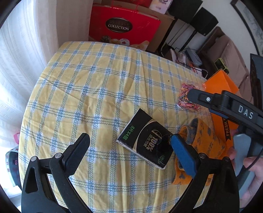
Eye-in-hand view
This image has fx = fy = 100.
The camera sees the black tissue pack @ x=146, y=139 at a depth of 11.8 cm.
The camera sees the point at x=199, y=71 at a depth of 63.2 cm.
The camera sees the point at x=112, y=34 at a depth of 37.8 cm.
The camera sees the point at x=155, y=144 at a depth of 11.8 cm.
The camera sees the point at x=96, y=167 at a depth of 11.0 cm.
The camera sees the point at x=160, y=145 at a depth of 11.9 cm.
